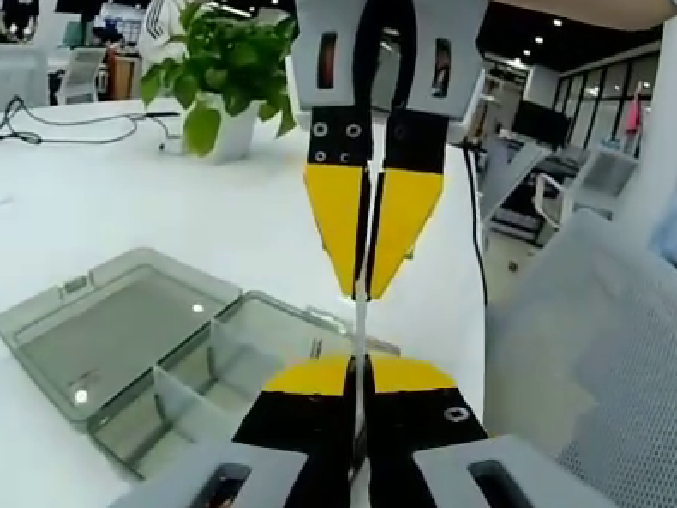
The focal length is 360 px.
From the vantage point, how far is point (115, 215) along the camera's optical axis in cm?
38.1

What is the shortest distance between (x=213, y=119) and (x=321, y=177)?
21.19 inches

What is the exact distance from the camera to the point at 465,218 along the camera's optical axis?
26.69 inches

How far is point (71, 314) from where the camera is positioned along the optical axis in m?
0.204

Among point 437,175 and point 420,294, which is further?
point 420,294

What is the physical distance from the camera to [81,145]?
55.3cm

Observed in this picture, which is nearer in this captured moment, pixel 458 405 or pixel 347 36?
pixel 458 405

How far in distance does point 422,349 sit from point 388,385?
0.234 meters

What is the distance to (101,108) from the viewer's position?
2.748 ft

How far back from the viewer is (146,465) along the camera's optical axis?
0.156 metres

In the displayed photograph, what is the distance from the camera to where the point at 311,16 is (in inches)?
4.78

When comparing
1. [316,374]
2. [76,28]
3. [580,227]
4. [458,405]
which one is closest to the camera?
[458,405]

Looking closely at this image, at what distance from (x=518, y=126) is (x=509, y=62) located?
9.725 feet

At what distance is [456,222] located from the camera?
0.648 meters

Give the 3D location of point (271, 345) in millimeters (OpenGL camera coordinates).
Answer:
(-50, -70, -263)

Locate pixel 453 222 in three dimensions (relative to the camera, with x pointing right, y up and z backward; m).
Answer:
(0.211, 0.055, -0.642)

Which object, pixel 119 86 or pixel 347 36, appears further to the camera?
pixel 119 86

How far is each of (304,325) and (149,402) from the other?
117 mm

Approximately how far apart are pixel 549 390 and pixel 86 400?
31.6 cm

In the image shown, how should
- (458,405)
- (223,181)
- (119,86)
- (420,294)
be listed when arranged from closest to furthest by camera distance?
1. (458,405)
2. (420,294)
3. (223,181)
4. (119,86)

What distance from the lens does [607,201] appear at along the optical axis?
1831 mm

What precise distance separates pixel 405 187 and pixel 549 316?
0.259 meters

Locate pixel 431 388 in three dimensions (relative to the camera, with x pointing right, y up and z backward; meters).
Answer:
(0.023, -0.035, -0.087)
